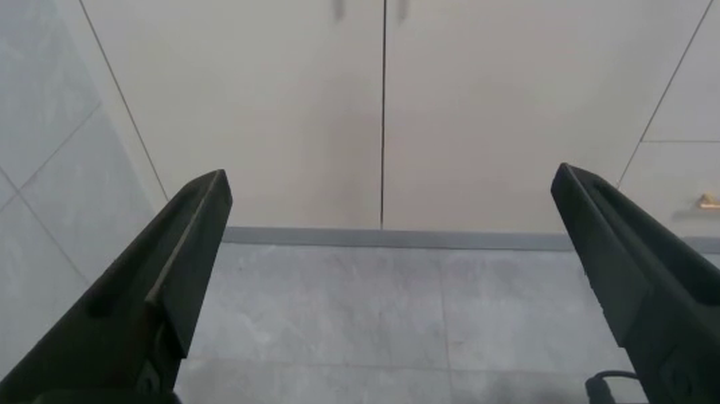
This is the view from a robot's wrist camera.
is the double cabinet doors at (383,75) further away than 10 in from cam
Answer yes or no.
Yes
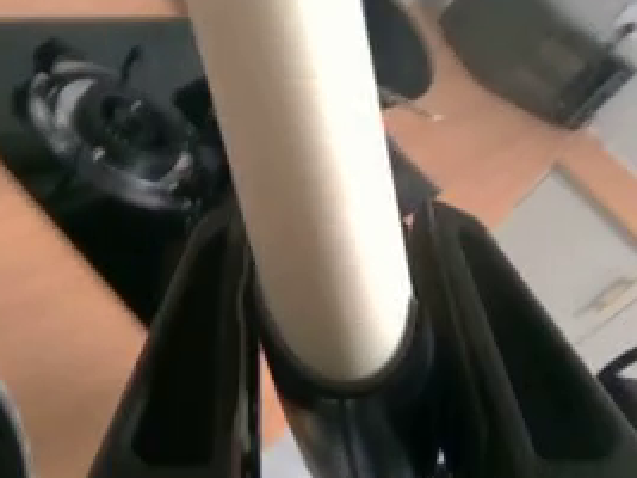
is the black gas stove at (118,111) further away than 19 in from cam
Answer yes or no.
Yes
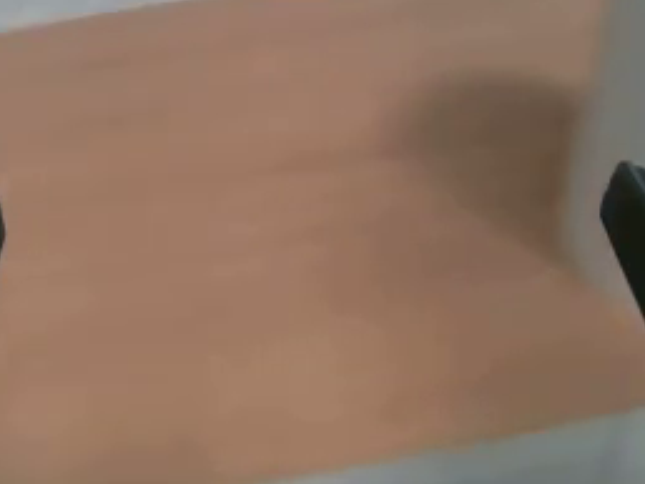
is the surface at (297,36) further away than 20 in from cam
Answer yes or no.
Yes
